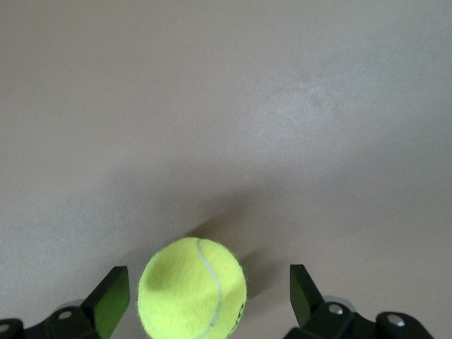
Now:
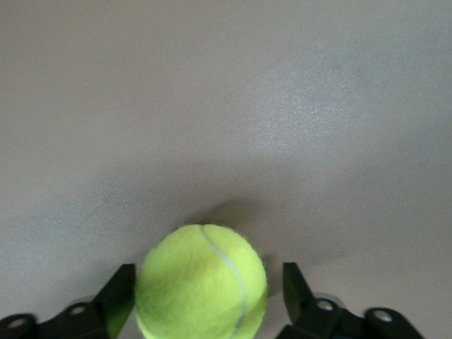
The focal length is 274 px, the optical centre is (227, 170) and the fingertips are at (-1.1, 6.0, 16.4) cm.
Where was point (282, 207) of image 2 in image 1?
[272, 206]
